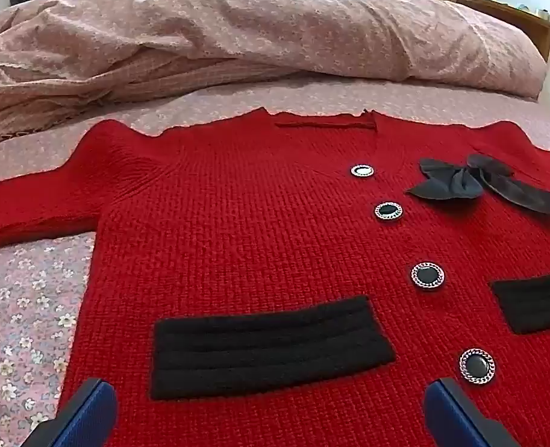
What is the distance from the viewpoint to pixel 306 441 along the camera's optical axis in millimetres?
138

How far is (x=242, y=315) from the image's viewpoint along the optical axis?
0.192 meters

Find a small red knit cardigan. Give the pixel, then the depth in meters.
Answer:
(271, 244), 0.244 meters

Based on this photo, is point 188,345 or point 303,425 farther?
point 188,345

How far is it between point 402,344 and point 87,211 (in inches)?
9.69

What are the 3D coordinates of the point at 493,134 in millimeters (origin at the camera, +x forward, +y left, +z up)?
(417, -284, 126)

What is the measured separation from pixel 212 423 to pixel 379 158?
0.307m

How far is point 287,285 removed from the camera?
21.3cm

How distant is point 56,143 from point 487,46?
86.4cm

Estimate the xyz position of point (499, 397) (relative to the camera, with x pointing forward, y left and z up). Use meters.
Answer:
(0.148, -0.116, -0.084)

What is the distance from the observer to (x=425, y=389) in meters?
0.157

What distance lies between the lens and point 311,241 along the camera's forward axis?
247 millimetres

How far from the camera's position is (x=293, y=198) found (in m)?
0.293

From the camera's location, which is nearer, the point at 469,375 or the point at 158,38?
the point at 469,375

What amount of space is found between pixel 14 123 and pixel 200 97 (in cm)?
29.3

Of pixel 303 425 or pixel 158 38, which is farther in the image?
pixel 158 38

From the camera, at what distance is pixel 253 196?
0.294 m

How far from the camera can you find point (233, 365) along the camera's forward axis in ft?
0.552
